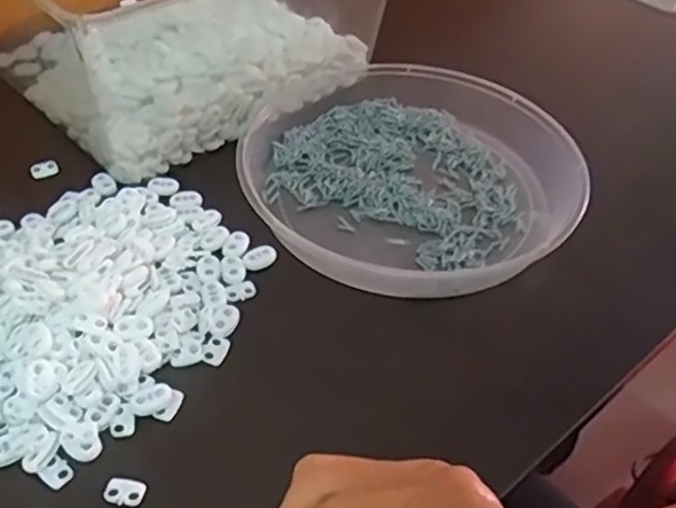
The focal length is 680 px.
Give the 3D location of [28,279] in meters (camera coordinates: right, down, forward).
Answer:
(-0.183, 0.015, 0.397)

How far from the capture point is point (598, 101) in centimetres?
82.5

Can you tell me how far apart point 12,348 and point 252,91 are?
0.262 m

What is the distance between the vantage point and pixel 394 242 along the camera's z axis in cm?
46.7

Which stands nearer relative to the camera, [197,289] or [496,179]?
[197,289]

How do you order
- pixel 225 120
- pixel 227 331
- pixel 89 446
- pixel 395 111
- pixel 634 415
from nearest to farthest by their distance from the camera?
pixel 89 446
pixel 227 331
pixel 225 120
pixel 395 111
pixel 634 415

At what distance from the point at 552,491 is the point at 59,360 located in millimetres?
379

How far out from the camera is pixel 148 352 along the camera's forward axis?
0.376m

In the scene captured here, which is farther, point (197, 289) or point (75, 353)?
point (197, 289)

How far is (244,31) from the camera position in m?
0.551

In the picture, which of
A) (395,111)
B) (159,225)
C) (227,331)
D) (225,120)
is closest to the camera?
(227,331)

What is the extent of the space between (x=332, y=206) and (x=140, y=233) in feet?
0.444

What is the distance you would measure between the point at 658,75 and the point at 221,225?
55.2cm

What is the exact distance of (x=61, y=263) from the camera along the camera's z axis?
0.409 meters

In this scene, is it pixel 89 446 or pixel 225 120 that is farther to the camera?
pixel 225 120

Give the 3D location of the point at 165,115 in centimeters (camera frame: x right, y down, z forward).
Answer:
(-12.2, -9.8, 47.3)

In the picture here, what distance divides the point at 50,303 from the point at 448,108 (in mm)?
347

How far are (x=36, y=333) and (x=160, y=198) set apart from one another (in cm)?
14.4

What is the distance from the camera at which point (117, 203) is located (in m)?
0.458

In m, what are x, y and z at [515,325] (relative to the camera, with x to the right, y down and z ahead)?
(0.107, 0.043, 0.424)

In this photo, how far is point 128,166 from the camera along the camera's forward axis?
0.478m

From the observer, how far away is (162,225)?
0.452m

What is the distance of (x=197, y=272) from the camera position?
430mm
